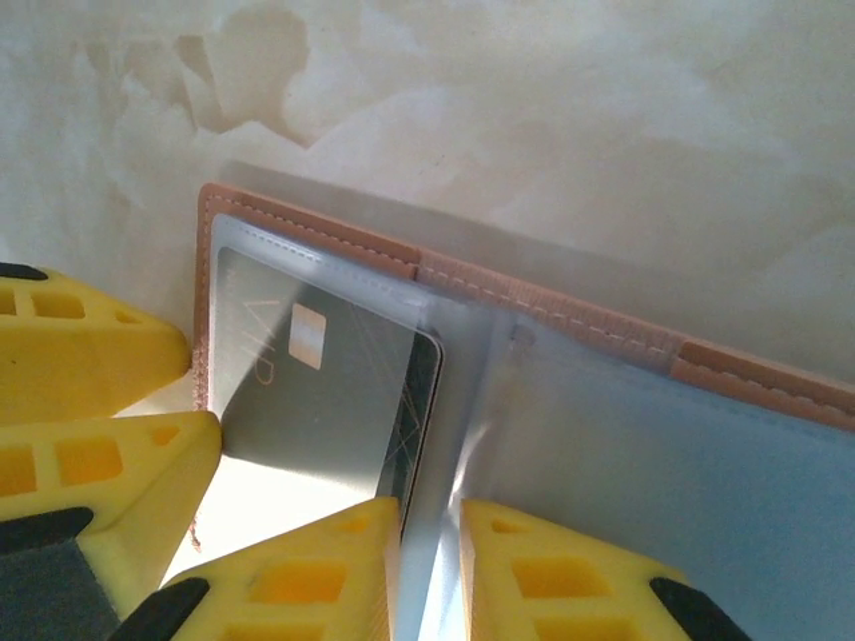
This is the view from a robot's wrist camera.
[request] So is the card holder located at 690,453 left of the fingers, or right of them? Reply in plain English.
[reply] The card holder located at 690,453 lies to the gripper's right.
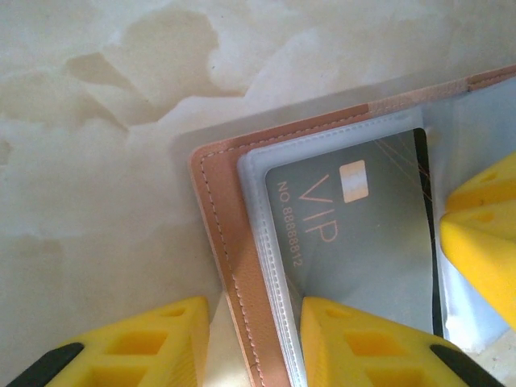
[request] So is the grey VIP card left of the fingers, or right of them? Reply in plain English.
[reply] The grey VIP card lies to the gripper's right.
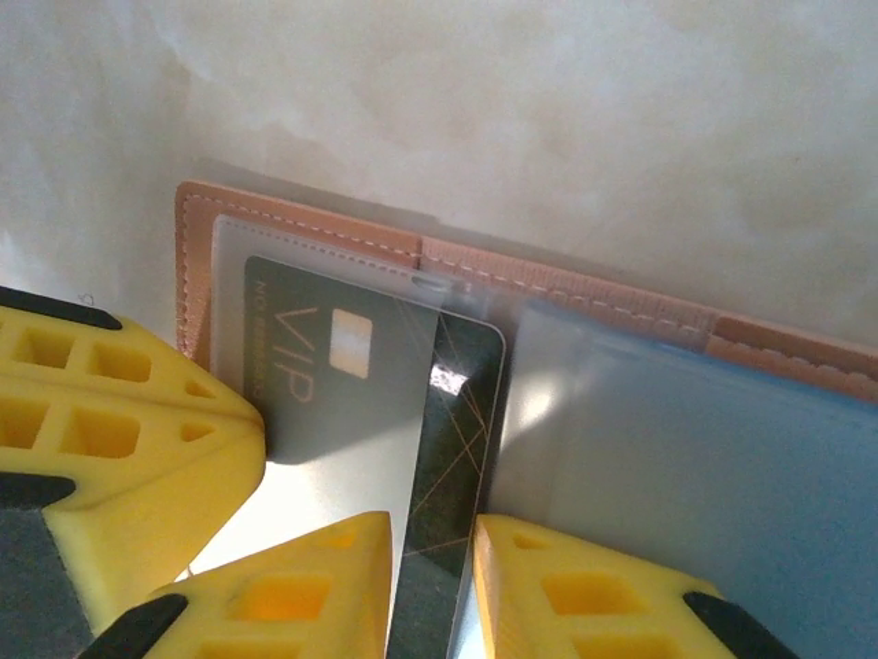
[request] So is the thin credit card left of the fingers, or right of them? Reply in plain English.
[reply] The thin credit card lies to the gripper's left.
